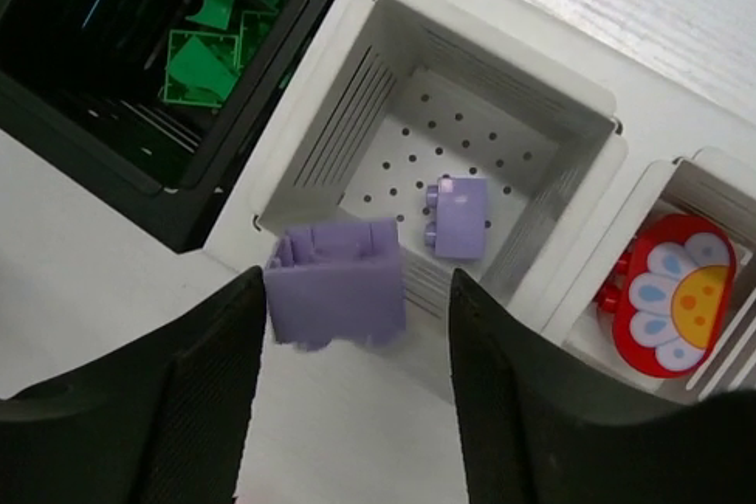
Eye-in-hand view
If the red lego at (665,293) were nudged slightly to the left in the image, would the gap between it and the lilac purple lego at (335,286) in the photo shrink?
Yes
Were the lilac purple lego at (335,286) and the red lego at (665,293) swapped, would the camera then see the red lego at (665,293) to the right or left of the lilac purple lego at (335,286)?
Left
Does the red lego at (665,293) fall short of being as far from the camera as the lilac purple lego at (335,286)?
No
